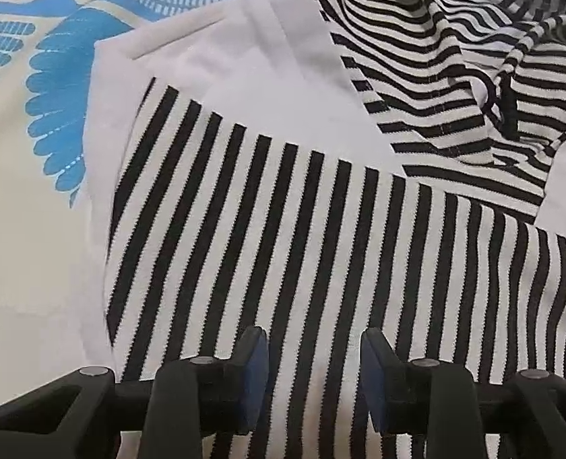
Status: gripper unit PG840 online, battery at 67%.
Give me the range from the camera to the spot near (263,79). 30.6 cm.
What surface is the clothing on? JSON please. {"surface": "cream or pale yellow, with a blue pattern"}
Between the spot near (263,79) and the point at (60,294), how far is it? 17.7 cm.
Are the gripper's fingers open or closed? The gripper's fingers are open, with a gap between them.
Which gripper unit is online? The gripper unit online is PG840.
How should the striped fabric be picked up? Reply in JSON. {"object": "striped fabric", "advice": "Pinch an edge or fold gently between the fingers and lift slowly so it doesn't snag."}
Distance of the point at (147,301) from camera < 20 cm? Write 1 for yes and 0 for no. 0
